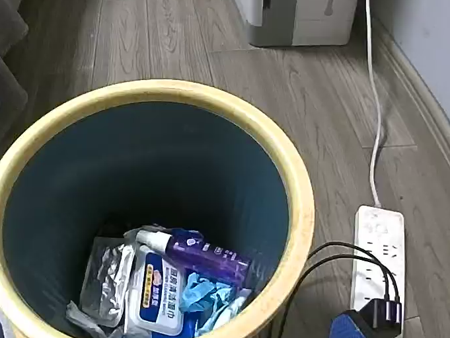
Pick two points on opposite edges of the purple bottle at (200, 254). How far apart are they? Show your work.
Actual size ≈ 12.4 cm
Edges: (139, 230), (247, 273)
Size in pixels = sqrt((247 - 139)^2 + (273 - 230)^2) = 116 px
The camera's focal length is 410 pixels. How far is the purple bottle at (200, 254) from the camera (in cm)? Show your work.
Distance from the camera = focal length * actual size / size in pixels = 410 * 12.4 / 116 = 43.8 cm
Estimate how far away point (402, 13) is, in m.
0.620
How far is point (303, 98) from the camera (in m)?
0.711
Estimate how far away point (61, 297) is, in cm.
41.2
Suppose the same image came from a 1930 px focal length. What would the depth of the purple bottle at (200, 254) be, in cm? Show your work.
Distance from the camera = focal length * actual size / size in pixels = 1930 * 12.4 / 116 = 206.3 cm
